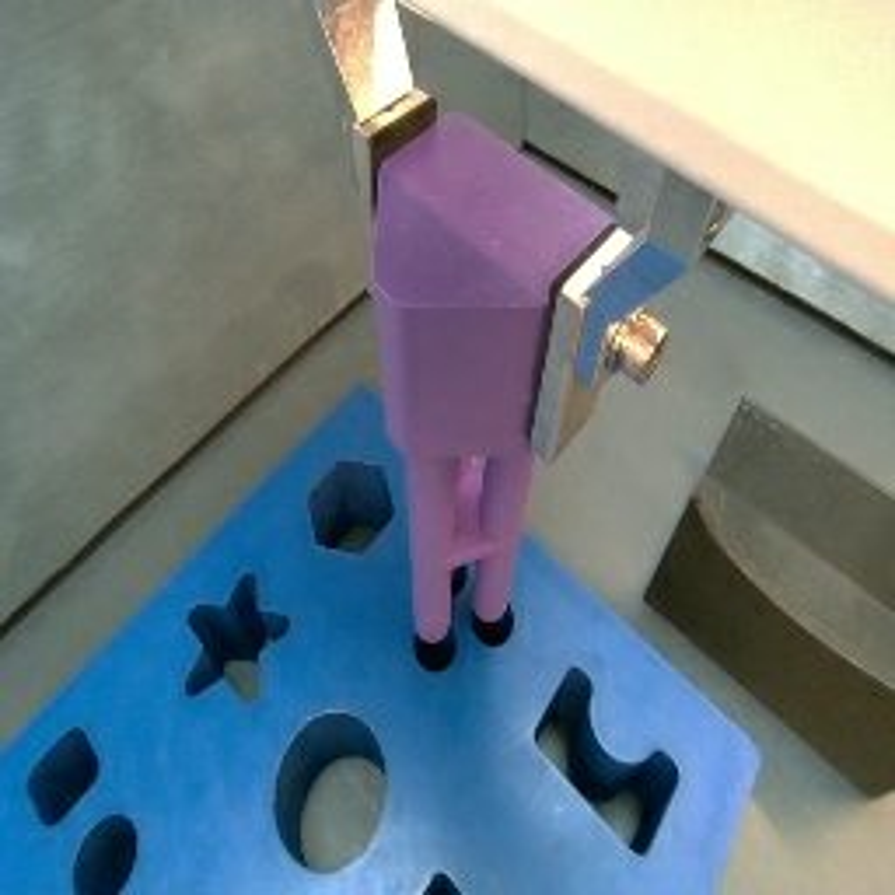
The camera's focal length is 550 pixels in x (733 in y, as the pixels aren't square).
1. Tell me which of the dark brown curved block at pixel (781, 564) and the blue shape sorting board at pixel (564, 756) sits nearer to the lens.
the blue shape sorting board
